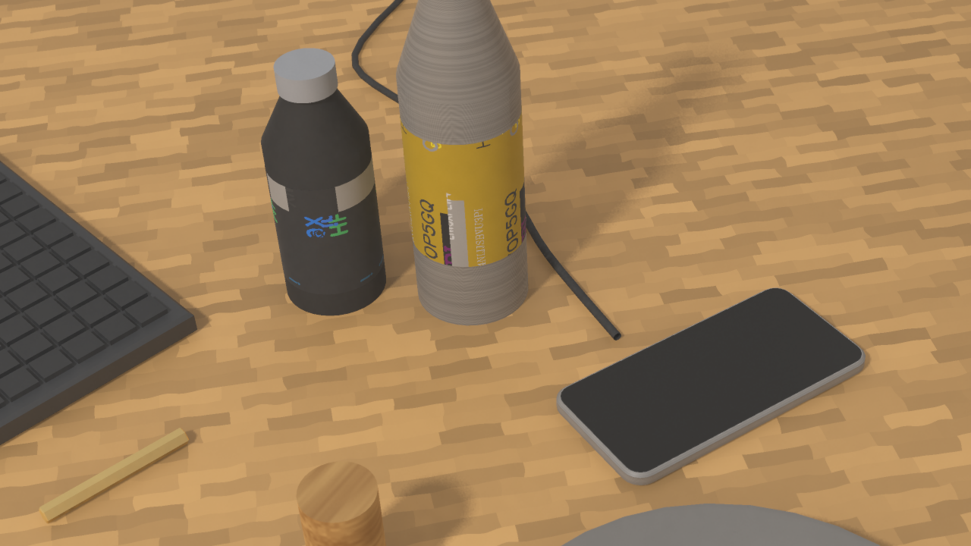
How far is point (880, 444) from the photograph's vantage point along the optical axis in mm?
681

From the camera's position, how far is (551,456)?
0.685m

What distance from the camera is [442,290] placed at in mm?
749

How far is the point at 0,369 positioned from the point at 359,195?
0.201 meters

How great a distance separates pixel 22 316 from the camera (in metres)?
0.761

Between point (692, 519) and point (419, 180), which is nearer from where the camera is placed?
point (692, 519)

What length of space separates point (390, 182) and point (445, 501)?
0.256m

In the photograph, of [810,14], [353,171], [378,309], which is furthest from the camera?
[810,14]

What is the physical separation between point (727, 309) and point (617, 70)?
0.254m

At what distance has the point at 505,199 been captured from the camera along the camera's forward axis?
28.22 inches

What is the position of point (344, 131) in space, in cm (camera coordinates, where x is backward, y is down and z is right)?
(-71.3, -7.0, -7.0)

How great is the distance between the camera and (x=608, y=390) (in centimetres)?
70.6

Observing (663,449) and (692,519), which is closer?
(692,519)

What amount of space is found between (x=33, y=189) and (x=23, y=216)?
0.030 m

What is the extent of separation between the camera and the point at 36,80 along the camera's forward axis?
0.973m

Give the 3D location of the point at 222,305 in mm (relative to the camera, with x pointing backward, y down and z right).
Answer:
(-782, 18, -142)

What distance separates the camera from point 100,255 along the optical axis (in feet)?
2.602

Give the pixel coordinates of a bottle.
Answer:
[322,189]
